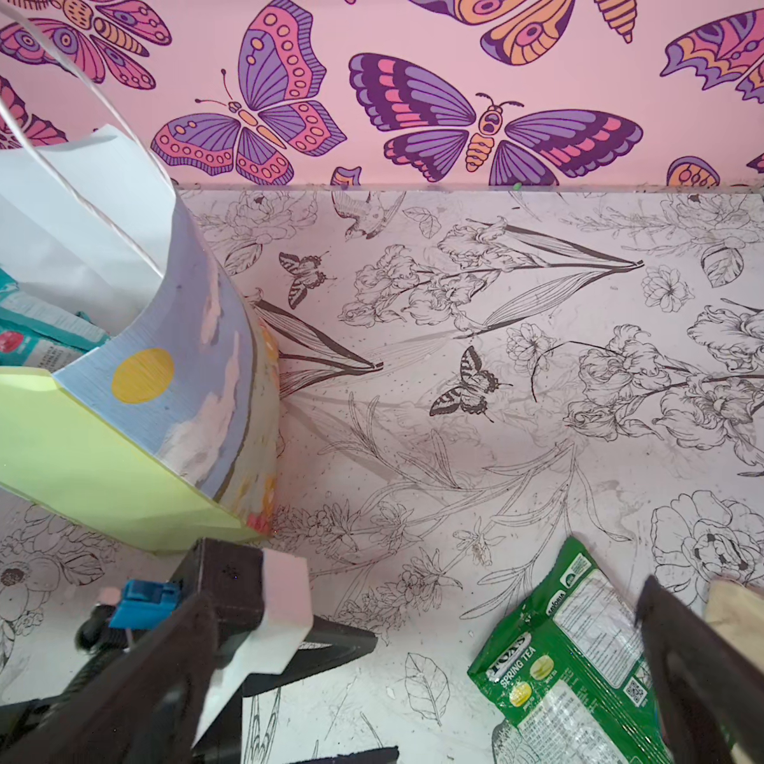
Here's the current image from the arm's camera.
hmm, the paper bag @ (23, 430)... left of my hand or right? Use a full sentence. With respect to the fingers, the paper bag @ (23, 430) is located on the left.
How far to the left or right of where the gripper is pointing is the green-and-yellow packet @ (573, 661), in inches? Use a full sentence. To line the gripper up with the green-and-yellow packet @ (573, 661), it needs to move 4.2 inches right.
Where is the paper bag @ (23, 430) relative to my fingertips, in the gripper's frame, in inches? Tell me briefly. Go 8.1 inches left, 1.3 inches down and 4.7 inches forward.
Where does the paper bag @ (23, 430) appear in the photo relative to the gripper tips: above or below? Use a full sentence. The paper bag @ (23, 430) appears above the gripper tips in the photo.
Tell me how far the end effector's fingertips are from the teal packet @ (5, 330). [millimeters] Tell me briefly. The teal packet @ (5, 330) sits 335 millimeters from the gripper's fingertips.
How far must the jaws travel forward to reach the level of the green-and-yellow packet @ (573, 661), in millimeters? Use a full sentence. The green-and-yellow packet @ (573, 661) lies ahead of the gripper tips, along the gripper axis, by 132 millimeters.
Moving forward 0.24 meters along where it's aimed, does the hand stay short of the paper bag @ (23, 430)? no
